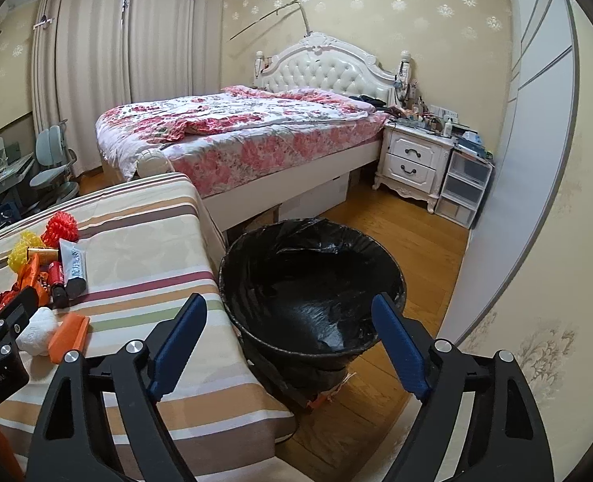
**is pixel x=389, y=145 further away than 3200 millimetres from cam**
no

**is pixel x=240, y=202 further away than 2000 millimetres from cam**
no

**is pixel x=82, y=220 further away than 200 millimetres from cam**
yes

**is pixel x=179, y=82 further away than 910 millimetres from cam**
yes

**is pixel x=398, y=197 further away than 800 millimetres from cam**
yes

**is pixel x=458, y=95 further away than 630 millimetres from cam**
yes

